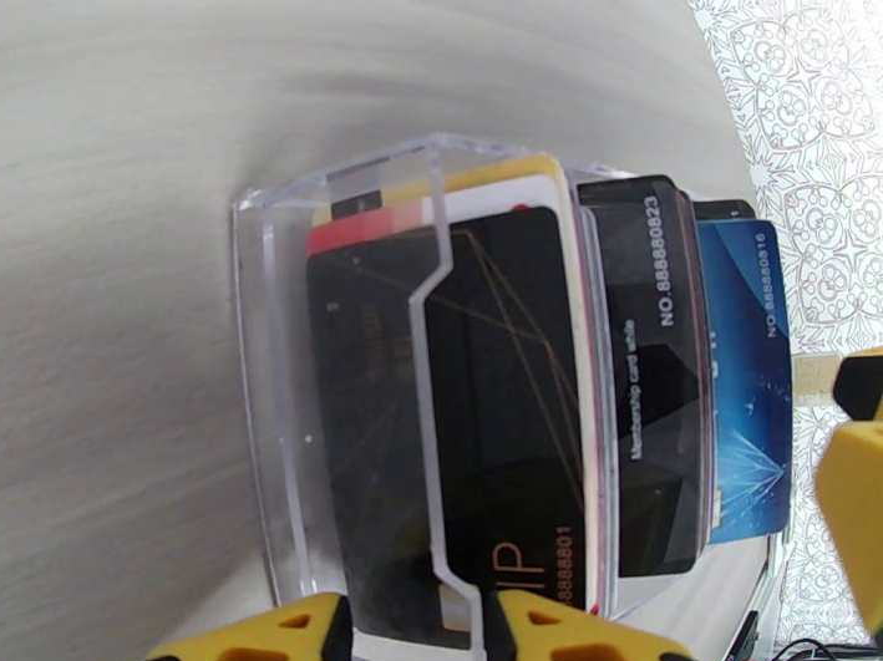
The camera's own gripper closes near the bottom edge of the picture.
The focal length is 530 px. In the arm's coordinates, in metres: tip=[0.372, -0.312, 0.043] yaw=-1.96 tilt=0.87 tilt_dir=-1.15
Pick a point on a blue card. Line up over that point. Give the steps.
Blue card: at (746, 372)
Going straight down, the gripper lands at: (375, 613)
Offset right in the image ≈ 0.076 m
Offset up in the image ≈ 0.050 m
Image right, in the arm's axes = (cos(yaw), sin(yaw)) = (cos(-1.96), sin(-1.96)) = (-0.379, -0.925)
Image up, in the arm's axes = (-sin(yaw), cos(yaw)) = (0.925, -0.379)
Move = offset right × image right + offset up × image up = 0.076 × (-0.379, -0.925) + 0.050 × (0.925, -0.379) = (0.017, -0.089) m
Target = tip + move = (0.372, -0.312) + (0.017, -0.089) = (0.389, -0.401) m
Distance to move = √(0.017² + (-0.089)²) = 0.091 m
Lined up already (within 0.02 m)? 0.091 ≥ 0.02, so no
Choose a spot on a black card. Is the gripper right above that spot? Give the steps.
Black card: at (509, 398)
Going straight down, the gripper lands at: (375, 613)
Offset right in the image ≈ 0.006 m
Offset up in the image ≈ 0.043 m
Image right, in the arm's axes = (cos(yaw), sin(yaw)) = (cos(-1.96), sin(-1.96)) = (-0.379, -0.925)
Image up, in the arm's axes = (-sin(yaw), cos(yaw)) = (0.925, -0.379)
Move = offset right × image right + offset up × image up = 0.006 × (-0.379, -0.925) + 0.043 × (0.925, -0.379) = (0.038, -0.022) m
Target = tip + move = (0.372, -0.312) + (0.038, -0.022) = (0.410, -0.334) m
Distance to move = √(0.038² + (-0.022)²) = 0.044 m
Lined up (within 0.02 m)? 0.044 ≥ 0.02, so no
